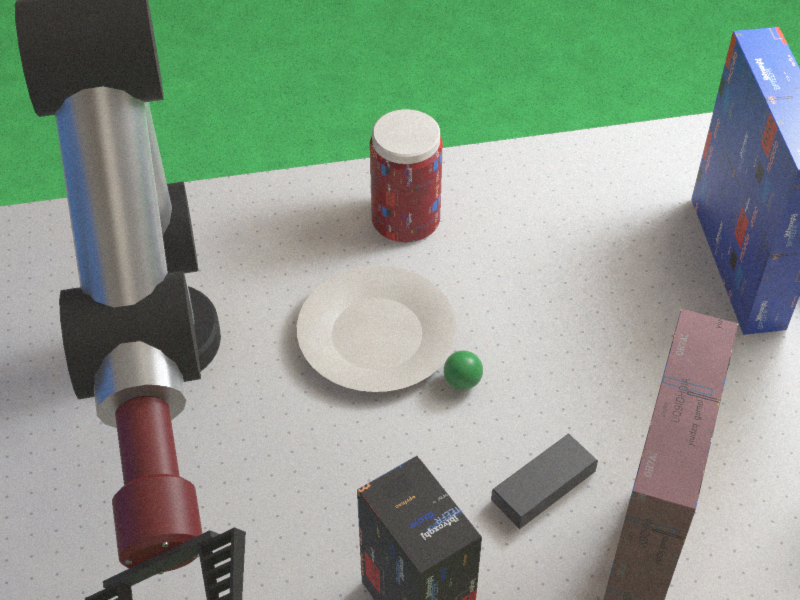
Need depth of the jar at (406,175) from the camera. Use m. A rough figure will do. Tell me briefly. 1.4 m or so.
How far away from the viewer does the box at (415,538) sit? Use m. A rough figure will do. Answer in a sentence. It's 1.1 m away.
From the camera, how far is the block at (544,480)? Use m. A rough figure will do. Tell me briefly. Depth: 1.3 m.
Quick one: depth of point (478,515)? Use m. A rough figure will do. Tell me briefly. 1.3 m from the camera.
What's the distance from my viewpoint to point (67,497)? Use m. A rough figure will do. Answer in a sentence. I'd say 1.3 m.
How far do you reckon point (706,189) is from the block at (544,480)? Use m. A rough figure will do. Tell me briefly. Somewhere around 0.4 m.
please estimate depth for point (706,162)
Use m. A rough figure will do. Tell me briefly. Roughly 1.5 m.
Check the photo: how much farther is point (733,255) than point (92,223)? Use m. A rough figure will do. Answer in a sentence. My estimate is 0.4 m.
